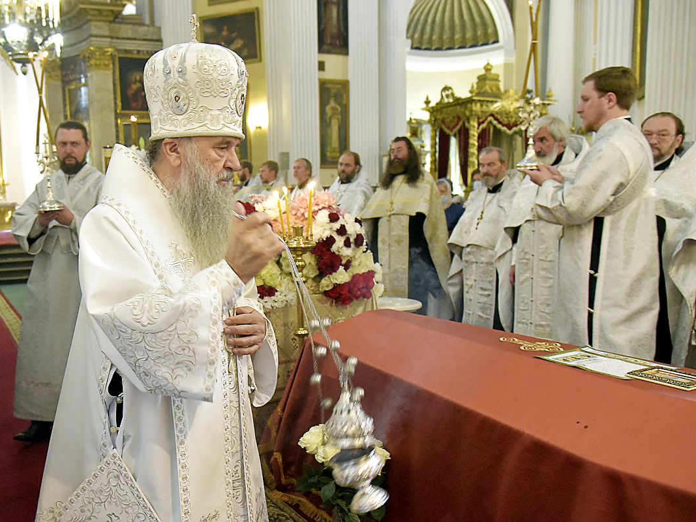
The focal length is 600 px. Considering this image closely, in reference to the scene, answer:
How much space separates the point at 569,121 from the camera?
12.1m

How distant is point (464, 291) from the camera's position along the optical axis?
585 centimetres

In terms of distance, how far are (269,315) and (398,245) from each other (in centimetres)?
336

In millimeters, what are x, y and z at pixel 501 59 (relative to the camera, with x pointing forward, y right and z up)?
(16847, 4293, 5614)

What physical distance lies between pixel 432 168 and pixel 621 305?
1355 centimetres

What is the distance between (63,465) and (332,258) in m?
1.80

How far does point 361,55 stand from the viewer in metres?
12.1

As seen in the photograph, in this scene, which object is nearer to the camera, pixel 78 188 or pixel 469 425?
pixel 469 425

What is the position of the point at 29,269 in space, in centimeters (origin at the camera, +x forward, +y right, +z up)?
(1189, -634, -17)

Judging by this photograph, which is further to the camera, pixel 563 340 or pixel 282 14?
pixel 282 14

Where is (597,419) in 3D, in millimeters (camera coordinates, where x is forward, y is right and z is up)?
(1536, 632, -403)

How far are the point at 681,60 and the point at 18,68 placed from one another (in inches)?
737

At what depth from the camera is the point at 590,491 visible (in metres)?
1.39

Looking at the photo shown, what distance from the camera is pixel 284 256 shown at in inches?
126

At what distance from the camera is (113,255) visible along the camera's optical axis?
4.84 ft

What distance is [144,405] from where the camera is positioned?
154 centimetres

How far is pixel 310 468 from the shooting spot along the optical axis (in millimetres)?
2100

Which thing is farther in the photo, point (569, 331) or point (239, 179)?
point (239, 179)

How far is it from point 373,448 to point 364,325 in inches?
44.8

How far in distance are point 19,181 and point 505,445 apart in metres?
21.1

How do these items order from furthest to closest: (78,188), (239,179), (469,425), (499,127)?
1. (499,127)
2. (239,179)
3. (78,188)
4. (469,425)

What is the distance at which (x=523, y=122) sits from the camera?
3943 millimetres

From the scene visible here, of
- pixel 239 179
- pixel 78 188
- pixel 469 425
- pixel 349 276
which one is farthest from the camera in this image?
pixel 239 179
